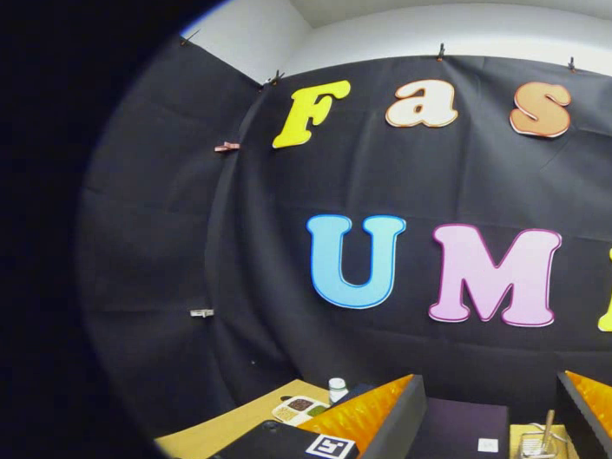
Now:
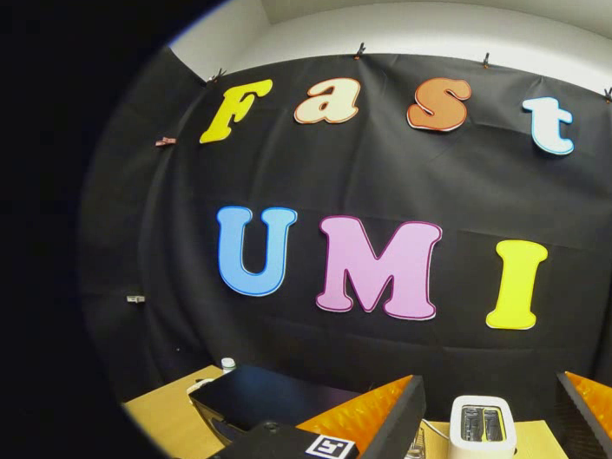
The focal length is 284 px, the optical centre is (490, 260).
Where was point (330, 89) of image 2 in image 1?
[420, 91]
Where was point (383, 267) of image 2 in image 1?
[502, 276]
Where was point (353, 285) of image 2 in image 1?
[471, 295]
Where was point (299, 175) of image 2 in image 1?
[401, 182]
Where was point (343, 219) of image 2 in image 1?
[458, 228]
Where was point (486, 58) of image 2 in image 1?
[571, 62]
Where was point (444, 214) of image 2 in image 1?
[559, 221]
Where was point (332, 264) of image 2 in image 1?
[448, 273]
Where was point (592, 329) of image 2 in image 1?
out of view
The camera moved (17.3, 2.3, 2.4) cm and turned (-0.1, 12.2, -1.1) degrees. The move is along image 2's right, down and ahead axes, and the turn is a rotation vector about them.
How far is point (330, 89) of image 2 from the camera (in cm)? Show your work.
Match in image 1: (420, 91)
Lens distortion: too large to triangulate
Estimated depth: about 70.3 cm
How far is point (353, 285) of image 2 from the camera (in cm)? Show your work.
Match in image 1: (471, 295)
Lens distortion: too large to triangulate
Estimated depth: about 77.1 cm
